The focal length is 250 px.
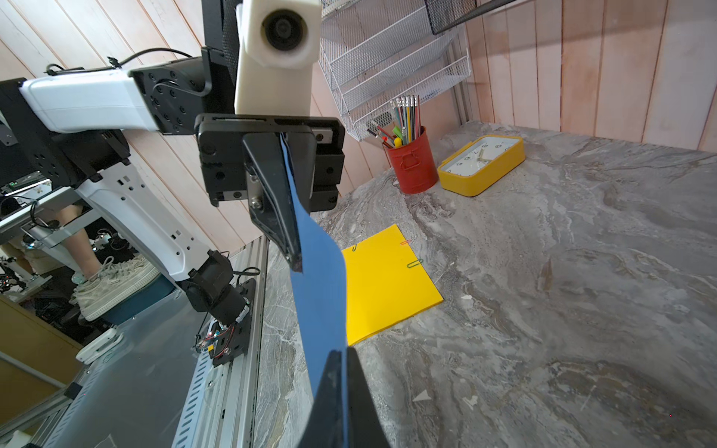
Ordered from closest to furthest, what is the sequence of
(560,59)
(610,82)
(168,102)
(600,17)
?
1. (168,102)
2. (600,17)
3. (610,82)
4. (560,59)

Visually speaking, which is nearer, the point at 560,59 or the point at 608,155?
the point at 608,155

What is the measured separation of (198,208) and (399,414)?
2.444 ft

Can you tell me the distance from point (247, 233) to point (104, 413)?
488 mm

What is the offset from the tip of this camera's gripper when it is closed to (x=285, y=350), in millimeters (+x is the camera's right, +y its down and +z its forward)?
(-100, 153, 327)

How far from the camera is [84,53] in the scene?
57.7 centimetres

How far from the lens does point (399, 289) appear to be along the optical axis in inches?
15.90

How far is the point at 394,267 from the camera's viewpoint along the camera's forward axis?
1.458 ft

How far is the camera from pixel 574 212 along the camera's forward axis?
0.359 metres

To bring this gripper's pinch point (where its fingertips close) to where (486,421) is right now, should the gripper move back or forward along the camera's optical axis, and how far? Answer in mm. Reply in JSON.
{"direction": "forward", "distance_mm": 143}

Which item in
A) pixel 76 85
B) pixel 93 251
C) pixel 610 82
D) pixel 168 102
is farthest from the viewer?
pixel 93 251

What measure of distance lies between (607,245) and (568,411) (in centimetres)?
19.9

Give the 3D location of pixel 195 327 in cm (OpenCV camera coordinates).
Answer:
(-35.7, 23.9, 60.1)

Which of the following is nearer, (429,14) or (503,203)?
(503,203)

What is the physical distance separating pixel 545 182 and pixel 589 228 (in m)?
0.122

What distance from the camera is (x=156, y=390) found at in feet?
1.624

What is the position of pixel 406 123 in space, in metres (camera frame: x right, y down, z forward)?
(0.137, -0.200, 0.547)

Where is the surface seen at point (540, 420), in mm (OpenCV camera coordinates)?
(175, 166, 222)

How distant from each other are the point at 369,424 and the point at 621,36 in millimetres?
598

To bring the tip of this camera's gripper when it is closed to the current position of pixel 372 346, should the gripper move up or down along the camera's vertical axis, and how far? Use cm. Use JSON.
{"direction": "down", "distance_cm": 11.4}

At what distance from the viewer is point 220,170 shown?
0.165m

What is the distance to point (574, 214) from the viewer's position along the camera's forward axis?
35.7 cm

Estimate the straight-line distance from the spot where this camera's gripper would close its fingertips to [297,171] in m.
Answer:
0.095

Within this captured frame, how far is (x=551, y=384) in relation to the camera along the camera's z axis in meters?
0.236

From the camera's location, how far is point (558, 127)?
1.718 feet

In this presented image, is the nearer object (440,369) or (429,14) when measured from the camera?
(440,369)

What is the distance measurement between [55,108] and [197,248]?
0.240m
